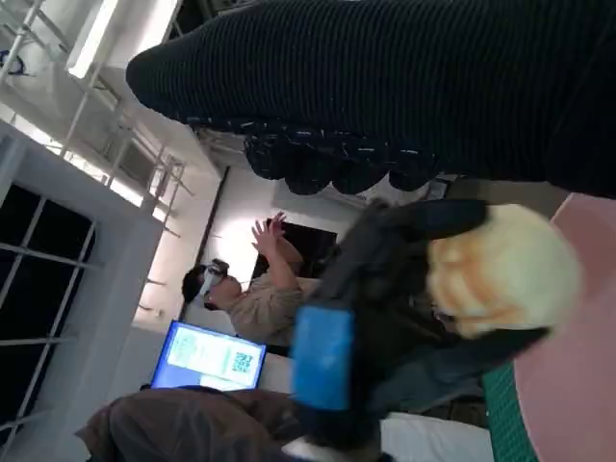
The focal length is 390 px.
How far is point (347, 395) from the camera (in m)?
0.157
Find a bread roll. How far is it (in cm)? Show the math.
Location: (510, 273)
Opposite edges: (495, 206), (511, 328)
Apparent size = √((511 − 495)² + (328 − 206)²) = 123 px
Physical size ≈ 4.9 cm
Distance = focal length × physical size / apparent size = 390 × 4.9 / 123 = 15.5 cm
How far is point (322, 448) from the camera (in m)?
0.166
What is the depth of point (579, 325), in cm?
24.9
